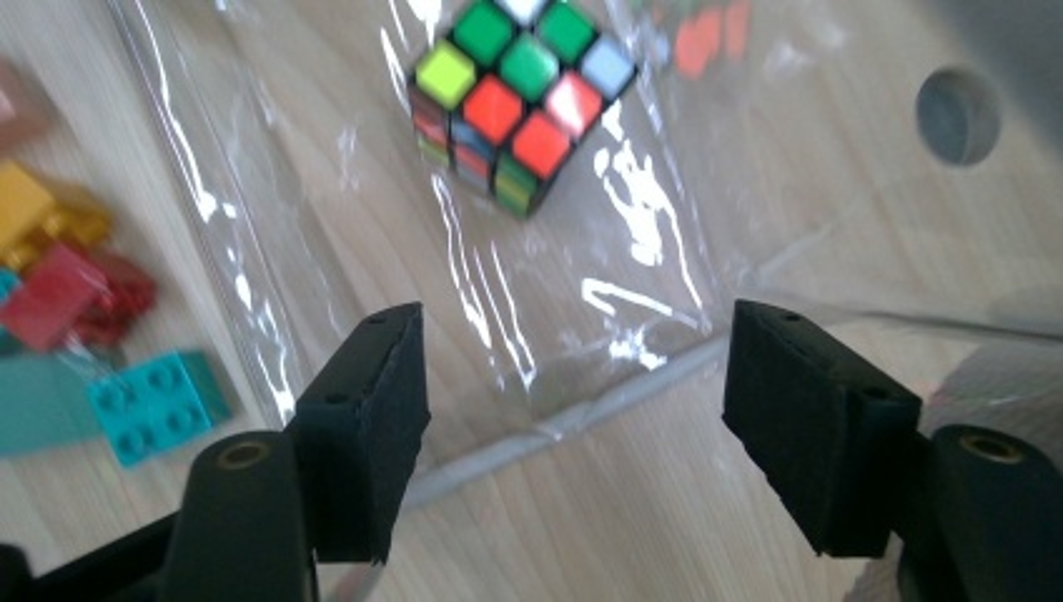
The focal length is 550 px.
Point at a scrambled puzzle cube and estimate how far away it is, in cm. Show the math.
Pixel: (517, 81)
Opposite edges: (444, 39), (579, 139)
Apparent size = sqrt((579 - 444)^2 + (139 - 39)^2) = 168 px
Physical size ≈ 5.3 cm
Distance from the camera = focal length * physical size / apparent size = 550 * 5.3 / 168 = 17.4 cm
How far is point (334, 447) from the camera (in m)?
0.070
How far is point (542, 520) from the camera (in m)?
0.230
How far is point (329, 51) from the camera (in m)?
0.221
